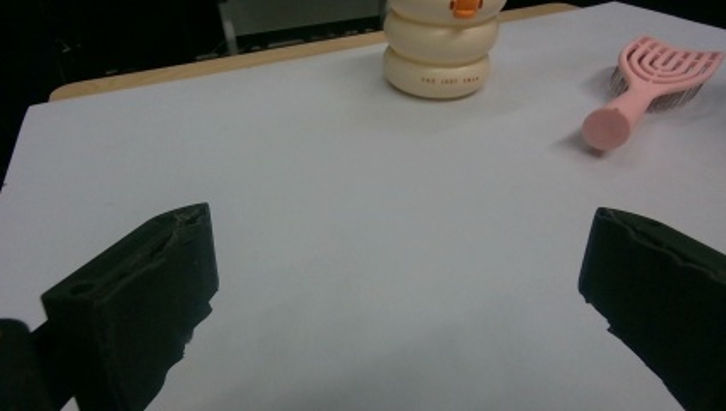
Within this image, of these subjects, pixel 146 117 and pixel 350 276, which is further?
pixel 146 117

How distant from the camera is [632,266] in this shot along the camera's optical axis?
0.07 m

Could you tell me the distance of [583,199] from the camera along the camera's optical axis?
0.796 ft

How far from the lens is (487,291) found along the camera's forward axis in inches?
7.46

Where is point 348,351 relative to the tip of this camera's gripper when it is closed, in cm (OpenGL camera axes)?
(-1.6, -5.8, -5.2)

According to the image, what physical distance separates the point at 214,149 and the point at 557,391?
0.860ft

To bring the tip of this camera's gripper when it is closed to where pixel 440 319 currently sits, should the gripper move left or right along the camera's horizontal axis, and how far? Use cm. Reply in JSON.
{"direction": "right", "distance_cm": 2.8}

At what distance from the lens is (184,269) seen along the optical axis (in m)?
0.07

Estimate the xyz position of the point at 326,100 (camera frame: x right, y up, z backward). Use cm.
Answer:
(-3.4, 9.8, -34.4)

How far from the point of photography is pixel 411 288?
19.0 cm

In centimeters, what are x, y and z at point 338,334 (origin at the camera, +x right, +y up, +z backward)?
(-1.2, -5.9, -17.2)

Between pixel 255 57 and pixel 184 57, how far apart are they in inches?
51.03

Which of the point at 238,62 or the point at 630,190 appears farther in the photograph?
the point at 238,62

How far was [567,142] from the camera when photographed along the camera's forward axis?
0.29 metres

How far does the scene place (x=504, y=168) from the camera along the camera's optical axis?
26.6 cm

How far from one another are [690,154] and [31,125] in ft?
1.74

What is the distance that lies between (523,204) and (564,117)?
0.443 ft

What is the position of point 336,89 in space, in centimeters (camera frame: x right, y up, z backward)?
(-2.6, 11.3, -36.1)

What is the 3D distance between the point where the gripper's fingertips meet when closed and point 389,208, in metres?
0.12

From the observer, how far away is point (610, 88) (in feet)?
1.20

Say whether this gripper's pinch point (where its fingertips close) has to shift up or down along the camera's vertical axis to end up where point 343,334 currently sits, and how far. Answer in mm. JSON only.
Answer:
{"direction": "down", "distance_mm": 52}

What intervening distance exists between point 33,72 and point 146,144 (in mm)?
1211

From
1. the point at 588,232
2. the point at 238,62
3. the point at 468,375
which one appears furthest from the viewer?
the point at 238,62

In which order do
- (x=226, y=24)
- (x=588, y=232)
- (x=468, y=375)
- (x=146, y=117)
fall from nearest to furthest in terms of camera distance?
(x=468, y=375) < (x=588, y=232) < (x=146, y=117) < (x=226, y=24)

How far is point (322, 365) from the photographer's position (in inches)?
6.34

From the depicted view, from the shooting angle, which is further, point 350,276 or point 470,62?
point 470,62

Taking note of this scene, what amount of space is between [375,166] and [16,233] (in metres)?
0.22
